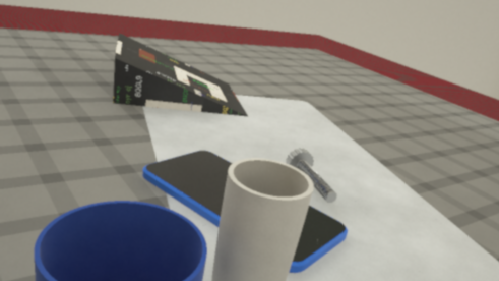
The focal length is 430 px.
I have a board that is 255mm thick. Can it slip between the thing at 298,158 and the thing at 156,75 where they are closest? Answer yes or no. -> no
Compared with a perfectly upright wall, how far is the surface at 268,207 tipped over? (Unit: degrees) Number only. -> 0
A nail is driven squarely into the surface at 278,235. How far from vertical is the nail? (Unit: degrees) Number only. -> 89
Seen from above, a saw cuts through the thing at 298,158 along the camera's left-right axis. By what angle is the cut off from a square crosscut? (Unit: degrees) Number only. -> 23
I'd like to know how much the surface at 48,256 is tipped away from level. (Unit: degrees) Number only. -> 90
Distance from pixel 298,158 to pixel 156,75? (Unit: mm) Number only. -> 185
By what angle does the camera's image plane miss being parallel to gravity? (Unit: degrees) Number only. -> 22
